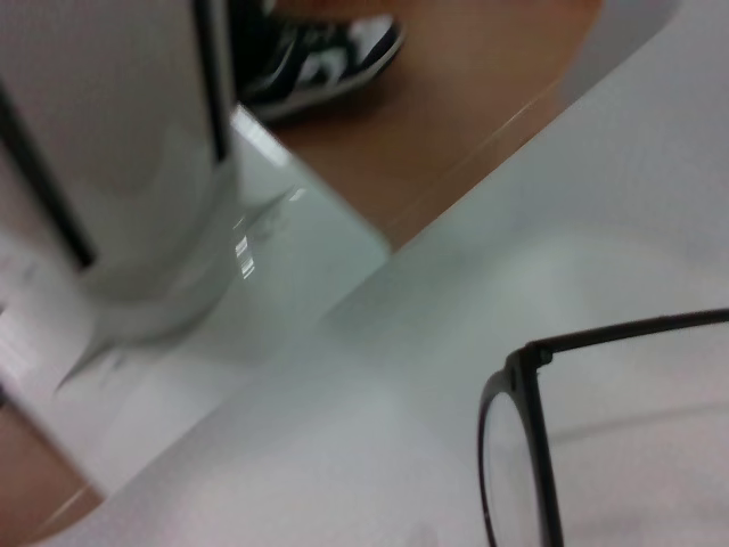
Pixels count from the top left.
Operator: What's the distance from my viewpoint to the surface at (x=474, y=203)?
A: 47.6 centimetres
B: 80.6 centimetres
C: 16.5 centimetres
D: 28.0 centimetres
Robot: D
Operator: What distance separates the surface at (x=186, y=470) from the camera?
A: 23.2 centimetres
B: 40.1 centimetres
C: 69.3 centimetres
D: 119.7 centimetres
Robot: A
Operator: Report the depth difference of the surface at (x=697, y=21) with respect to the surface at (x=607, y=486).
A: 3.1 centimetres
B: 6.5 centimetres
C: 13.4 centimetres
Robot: B
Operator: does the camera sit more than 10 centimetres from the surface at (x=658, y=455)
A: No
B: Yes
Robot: B
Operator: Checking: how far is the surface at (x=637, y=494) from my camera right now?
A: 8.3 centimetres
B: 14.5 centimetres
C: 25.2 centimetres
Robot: C
